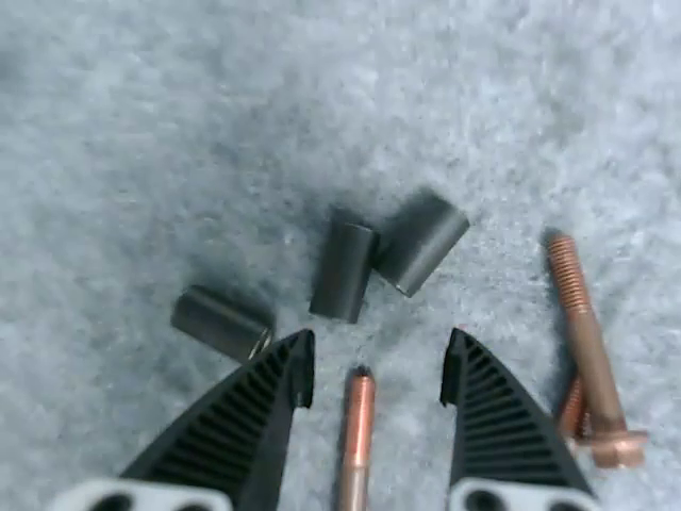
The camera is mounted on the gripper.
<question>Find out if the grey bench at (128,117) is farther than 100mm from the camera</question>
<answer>Yes.</answer>
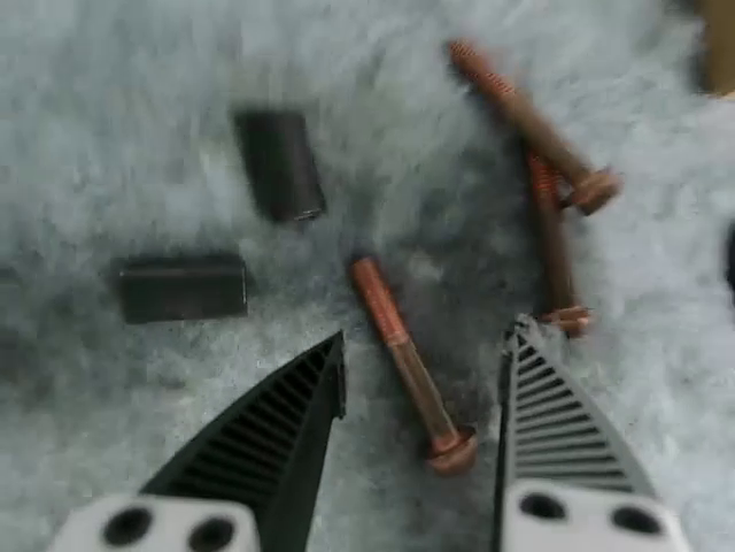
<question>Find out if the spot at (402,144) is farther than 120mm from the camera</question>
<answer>Yes.</answer>
